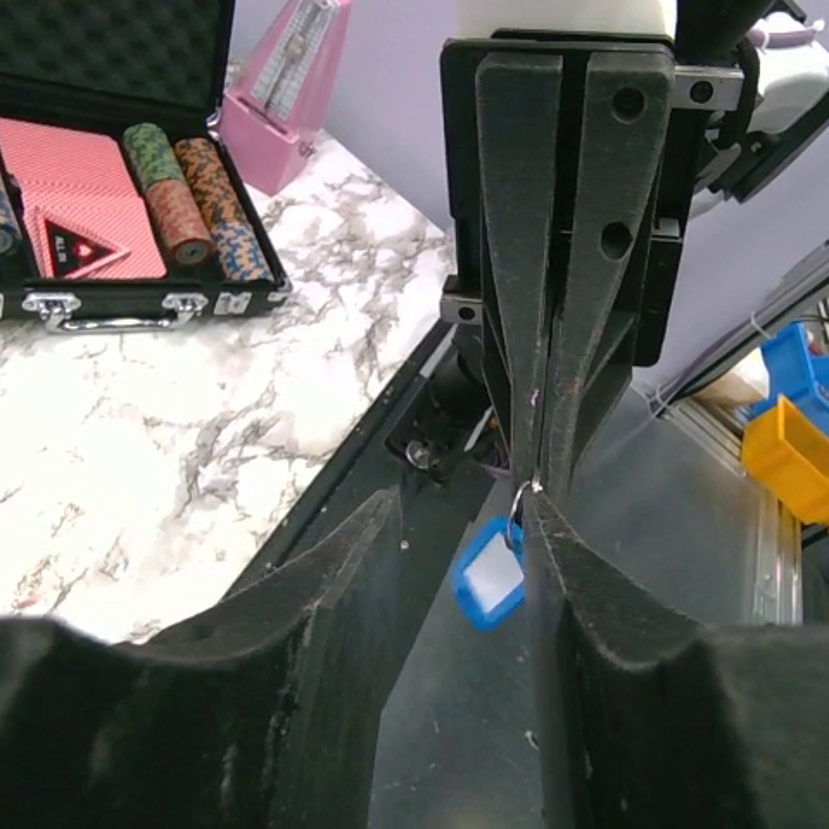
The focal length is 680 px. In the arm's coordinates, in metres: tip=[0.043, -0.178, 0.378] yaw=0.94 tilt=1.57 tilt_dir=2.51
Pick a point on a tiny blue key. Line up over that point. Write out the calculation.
Tiny blue key: at (487, 577)
Spot straight below the gripper: (118, 795)
Gap right in the picture: about 0.027 m
Gap up in the picture: about 0.004 m
Picture right, in the arm's axes = (cos(yaw), sin(yaw)) = (cos(0.94), sin(0.94)) = (0.590, 0.808)
Picture up, in the arm's axes = (-sin(yaw), cos(yaw)) = (-0.808, 0.590)
Move = gap right * picture right + gap up * picture up = 0.027 * (0.590, 0.808) + 0.004 * (-0.808, 0.590) = (0.013, 0.024) m
Target = tip + move = (0.043, -0.178) + (0.013, 0.024) = (0.056, -0.154) m
Length of the move = sqrt(0.013^2 + 0.024^2) = 0.027 m
Lined up before moving (within 0.02 m)? 0.027 >= 0.02, so no
